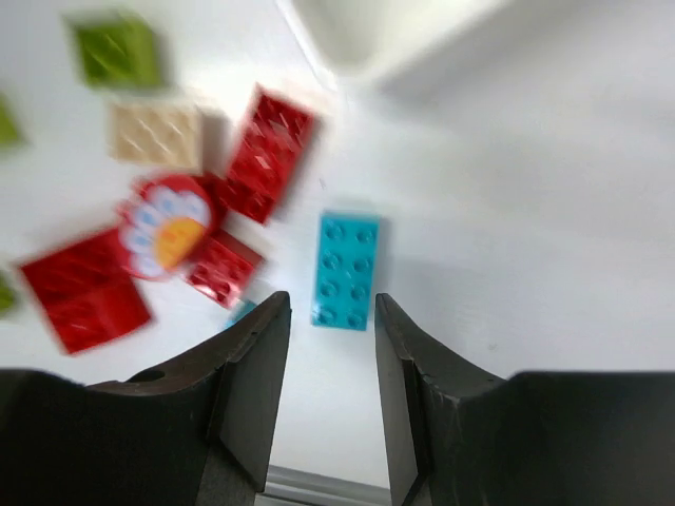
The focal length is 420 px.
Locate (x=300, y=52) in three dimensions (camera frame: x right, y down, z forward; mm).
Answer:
(-24, -101, 211)

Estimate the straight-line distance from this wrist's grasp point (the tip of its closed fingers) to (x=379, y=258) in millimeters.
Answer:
93

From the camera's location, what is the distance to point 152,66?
210 mm

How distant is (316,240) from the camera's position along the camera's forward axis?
0.776ft

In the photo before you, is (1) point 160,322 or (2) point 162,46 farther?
(1) point 160,322

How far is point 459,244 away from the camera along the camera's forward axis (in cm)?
23.2

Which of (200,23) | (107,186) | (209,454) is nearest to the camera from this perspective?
(209,454)

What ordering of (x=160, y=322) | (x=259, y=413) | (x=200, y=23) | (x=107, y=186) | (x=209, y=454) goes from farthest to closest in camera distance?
(x=160, y=322), (x=107, y=186), (x=200, y=23), (x=259, y=413), (x=209, y=454)

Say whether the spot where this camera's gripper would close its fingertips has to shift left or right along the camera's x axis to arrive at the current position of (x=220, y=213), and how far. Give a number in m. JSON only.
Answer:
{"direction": "left", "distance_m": 0.060}

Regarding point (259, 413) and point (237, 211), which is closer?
point (259, 413)

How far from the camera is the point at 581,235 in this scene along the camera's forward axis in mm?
226

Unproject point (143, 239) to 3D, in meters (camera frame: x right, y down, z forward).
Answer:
(-0.104, -0.005, 0.210)

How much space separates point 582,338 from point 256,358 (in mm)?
218

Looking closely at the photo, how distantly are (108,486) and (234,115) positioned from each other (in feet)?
0.671

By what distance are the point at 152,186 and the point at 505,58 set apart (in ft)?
0.615

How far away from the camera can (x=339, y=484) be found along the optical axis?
281mm

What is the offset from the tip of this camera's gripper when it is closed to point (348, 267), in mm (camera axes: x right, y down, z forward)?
(7, -10, 70)

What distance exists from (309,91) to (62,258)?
0.539ft

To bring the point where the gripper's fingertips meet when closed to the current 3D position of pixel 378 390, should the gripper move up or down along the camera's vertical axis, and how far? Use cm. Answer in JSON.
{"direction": "down", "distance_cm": 6.9}

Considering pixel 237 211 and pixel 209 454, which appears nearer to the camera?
pixel 209 454

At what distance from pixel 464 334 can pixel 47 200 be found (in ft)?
0.846

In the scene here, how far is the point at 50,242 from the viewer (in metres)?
0.247

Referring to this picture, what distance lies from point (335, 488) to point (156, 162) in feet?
0.780

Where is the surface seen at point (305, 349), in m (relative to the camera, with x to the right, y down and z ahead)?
(-0.026, 0.061, 0.255)

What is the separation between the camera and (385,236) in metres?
0.234

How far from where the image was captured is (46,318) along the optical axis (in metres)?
0.238

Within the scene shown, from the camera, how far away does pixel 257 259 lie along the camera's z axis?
0.768ft
